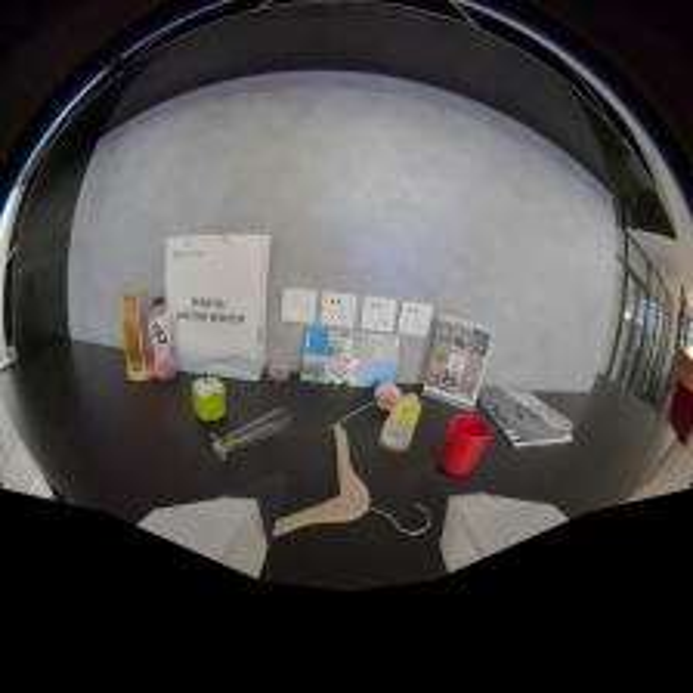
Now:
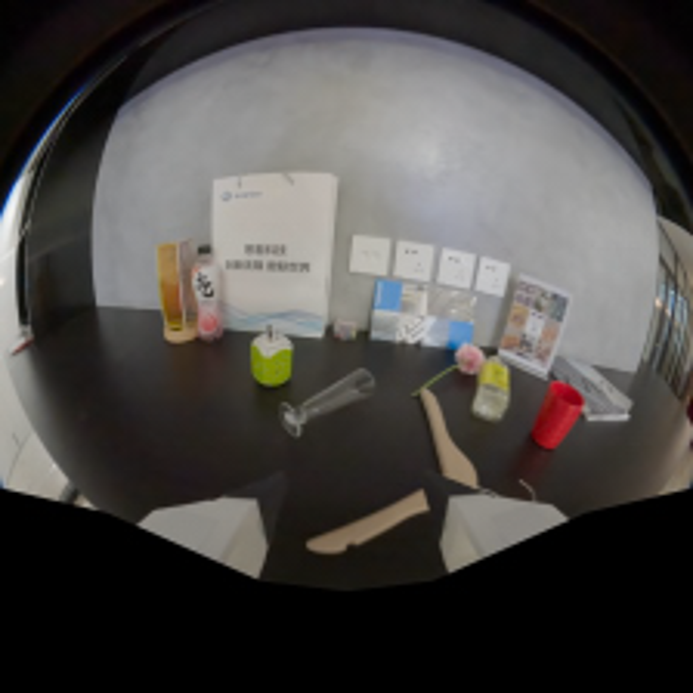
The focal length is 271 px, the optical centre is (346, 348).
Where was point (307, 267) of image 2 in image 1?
[242, 319]
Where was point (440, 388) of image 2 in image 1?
[354, 423]
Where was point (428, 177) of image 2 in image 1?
[353, 231]
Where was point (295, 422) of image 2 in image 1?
[221, 450]
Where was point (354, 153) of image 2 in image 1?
[287, 210]
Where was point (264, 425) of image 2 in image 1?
[200, 452]
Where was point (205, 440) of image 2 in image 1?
[156, 461]
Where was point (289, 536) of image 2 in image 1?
hidden
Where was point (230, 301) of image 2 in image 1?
[181, 346]
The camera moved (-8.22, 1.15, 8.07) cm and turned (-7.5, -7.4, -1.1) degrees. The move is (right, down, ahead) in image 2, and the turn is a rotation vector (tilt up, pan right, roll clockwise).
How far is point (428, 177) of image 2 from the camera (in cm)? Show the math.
In image 1: (353, 231)
Lens distortion: too large to triangulate
Depth ≈ 49.5 cm
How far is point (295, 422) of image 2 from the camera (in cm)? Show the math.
In image 1: (221, 450)
Lens distortion: too large to triangulate
Depth ≈ 32.6 cm
